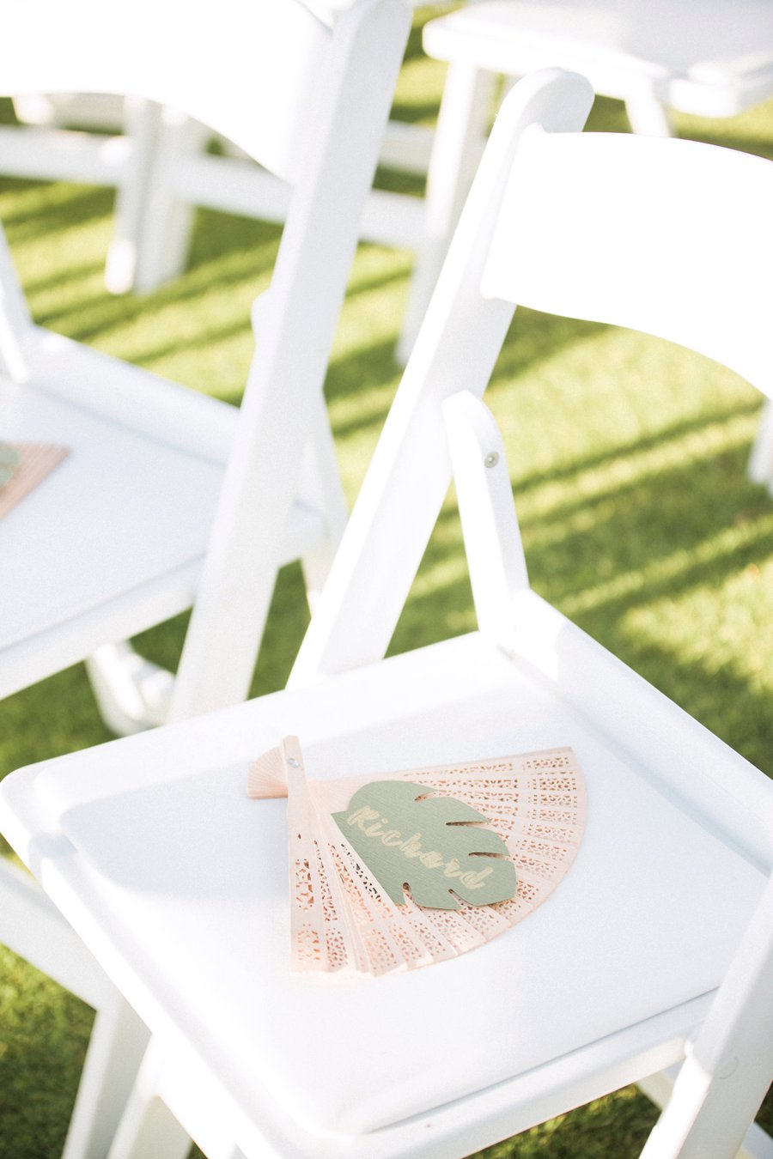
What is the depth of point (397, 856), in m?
1.93
